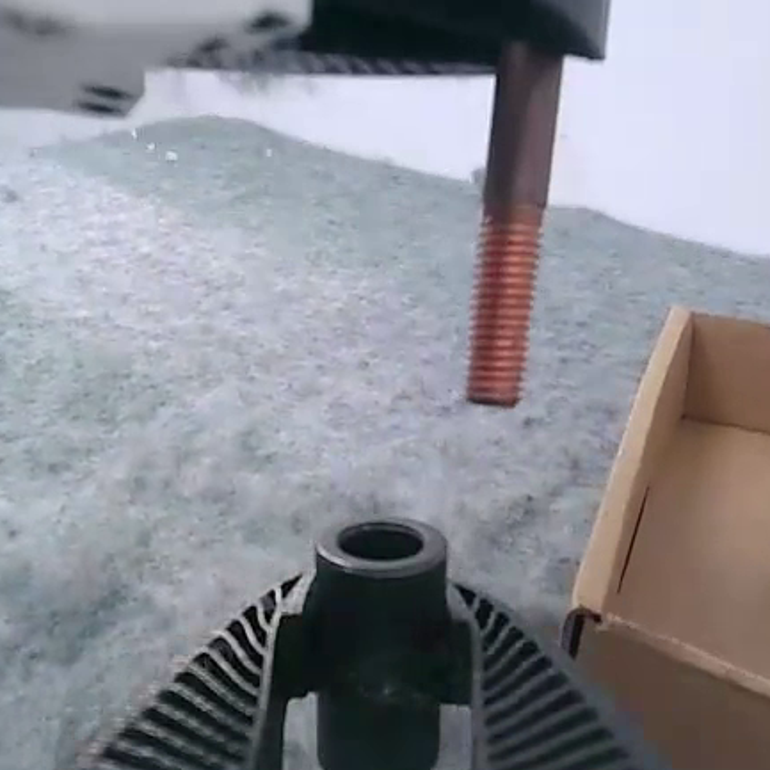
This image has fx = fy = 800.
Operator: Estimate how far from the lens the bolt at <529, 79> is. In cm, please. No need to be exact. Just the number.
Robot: 11
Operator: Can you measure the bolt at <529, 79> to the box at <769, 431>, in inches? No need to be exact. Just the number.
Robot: 8
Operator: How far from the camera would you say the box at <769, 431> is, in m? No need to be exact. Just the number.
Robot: 0.28
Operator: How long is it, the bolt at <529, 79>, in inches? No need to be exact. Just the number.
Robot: 2
